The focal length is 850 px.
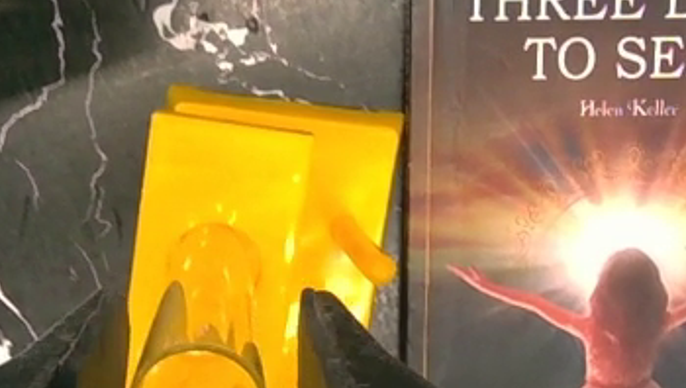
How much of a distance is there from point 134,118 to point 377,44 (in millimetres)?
85

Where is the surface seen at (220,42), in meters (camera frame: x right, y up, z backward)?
(-0.041, 0.050, -0.281)

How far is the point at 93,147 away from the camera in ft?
0.920

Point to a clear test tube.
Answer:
(198, 367)

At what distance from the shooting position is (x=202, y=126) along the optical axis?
19.4 cm

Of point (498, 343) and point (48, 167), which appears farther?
point (498, 343)

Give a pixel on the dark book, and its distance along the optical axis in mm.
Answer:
[645,124], 291 mm

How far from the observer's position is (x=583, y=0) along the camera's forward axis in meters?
0.284

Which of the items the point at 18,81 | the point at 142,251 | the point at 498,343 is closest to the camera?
the point at 142,251

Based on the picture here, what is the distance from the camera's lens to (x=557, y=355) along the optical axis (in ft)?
0.992

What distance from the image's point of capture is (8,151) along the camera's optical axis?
0.277 meters

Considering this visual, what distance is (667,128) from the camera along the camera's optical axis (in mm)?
292

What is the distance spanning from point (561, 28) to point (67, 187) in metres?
0.171

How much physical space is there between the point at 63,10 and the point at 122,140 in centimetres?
4.7

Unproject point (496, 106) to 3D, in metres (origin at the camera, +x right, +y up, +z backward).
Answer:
(0.049, 0.029, -0.287)

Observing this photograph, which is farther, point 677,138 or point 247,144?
point 677,138

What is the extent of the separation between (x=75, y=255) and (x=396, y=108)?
12.1 cm

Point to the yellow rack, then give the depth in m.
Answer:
[283, 171], 0.198 m

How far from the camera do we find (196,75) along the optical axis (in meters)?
0.281

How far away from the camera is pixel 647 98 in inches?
11.41
